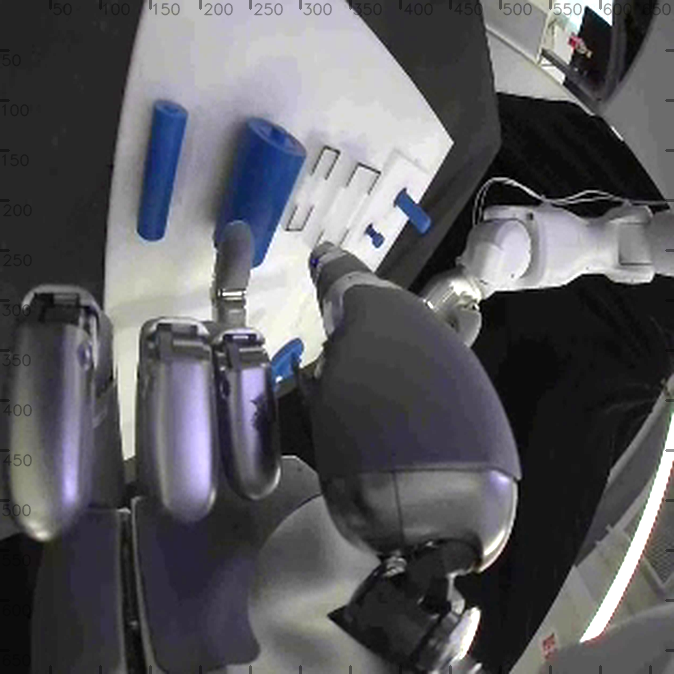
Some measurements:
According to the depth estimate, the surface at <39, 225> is 0.073 m from the camera.
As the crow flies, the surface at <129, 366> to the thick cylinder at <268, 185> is 0.142 m.
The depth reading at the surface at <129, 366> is 0.165 m.
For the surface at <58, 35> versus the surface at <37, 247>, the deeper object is the surface at <37, 247>.
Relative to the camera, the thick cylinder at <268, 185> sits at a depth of 0.121 m.
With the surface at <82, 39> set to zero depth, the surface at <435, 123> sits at 0.225 m.
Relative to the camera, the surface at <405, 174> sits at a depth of 0.283 m.
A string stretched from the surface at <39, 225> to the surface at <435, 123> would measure 0.342 m.
